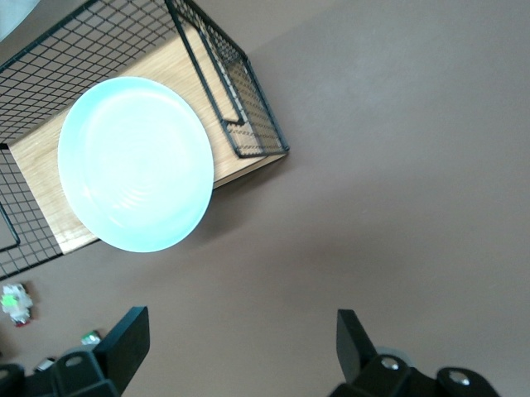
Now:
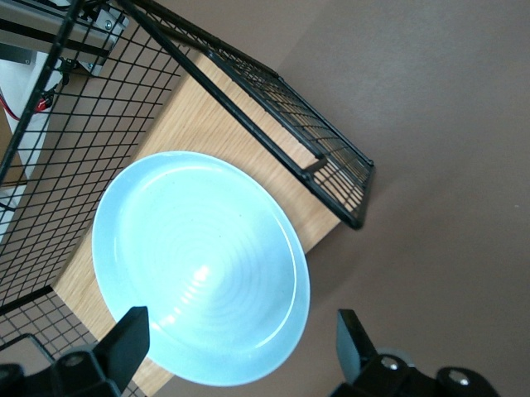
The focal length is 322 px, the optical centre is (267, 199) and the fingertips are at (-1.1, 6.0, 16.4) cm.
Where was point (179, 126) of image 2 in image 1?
[161, 66]
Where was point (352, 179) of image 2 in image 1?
[259, 143]
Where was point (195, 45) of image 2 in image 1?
[190, 20]
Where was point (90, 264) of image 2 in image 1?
[52, 139]
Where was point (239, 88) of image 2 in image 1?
[209, 60]
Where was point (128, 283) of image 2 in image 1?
[80, 162]
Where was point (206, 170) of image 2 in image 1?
[169, 103]
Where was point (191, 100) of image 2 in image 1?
[177, 52]
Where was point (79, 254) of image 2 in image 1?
[44, 127]
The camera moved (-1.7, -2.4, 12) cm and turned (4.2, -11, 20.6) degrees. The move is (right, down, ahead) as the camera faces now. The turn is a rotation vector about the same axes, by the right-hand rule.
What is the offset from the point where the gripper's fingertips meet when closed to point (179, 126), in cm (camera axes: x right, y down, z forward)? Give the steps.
In image 1: (161, 66)
Lens distortion: small, but the parallax is too slight for a reliable depth
Depth by eye ~ 23.8 cm
Right of the camera = (x - centre x) * depth / focal length = (179 - 267) * 23.8 / 322 = -6.5 cm
Down from the camera = (y - centre y) * depth / focal length = (126 - 199) * 23.8 / 322 = -5.4 cm
Offset = (right, down, depth) - fingertips = (-6.5, -5.4, 23.8) - (-1.1, 6.0, 16.4) = (-5.4, -11.4, 7.4) cm
Between the fingers? no
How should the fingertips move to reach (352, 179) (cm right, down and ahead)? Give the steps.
In image 1: (259, 143)
Lens distortion: small
Without the rotation = (259, 143) rotated by (-4.2, 11, -20.6) degrees = (305, 162)
Shift in x = 305 - 352 = -47 px
Pixels from centre = 305 - 267 = 38 px
Depth = (focal length * move right - pixels from centre * move ahead) / shift = (322 * (-1.7) - 38 * 12) / (-47) = (-547.4 - 456) / (-47) = -1003.4 / (-47) = 21.3 cm
Right of the camera = (x - centre x) * depth / focal length = (352 - 267) * 21.3 / 322 = 5.6 cm
Down from the camera = (y - centre y) * depth / focal length = (179 - 199) * 21.3 / 322 = -1.3 cm
Offset = (right, down, depth) - fingertips = (5.6, -1.3, 21.3) - (-1.1, 6.0, 16.4) = (6.7, -7.3, 4.9) cm
Between the fingers? no
